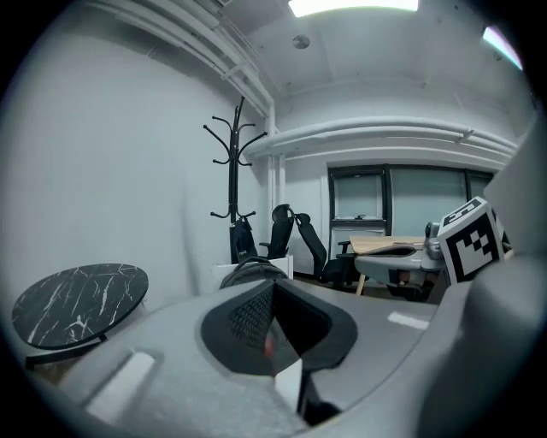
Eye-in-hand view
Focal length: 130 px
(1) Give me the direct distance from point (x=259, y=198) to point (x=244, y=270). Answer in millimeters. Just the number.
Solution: 1897
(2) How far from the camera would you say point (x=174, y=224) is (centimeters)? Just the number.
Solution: 102.3
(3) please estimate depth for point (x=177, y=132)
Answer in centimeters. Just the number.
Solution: 95.2
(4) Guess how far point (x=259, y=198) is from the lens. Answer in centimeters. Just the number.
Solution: 226.4
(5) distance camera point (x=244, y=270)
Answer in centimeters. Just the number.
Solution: 44.8
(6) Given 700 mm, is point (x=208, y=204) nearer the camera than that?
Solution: no
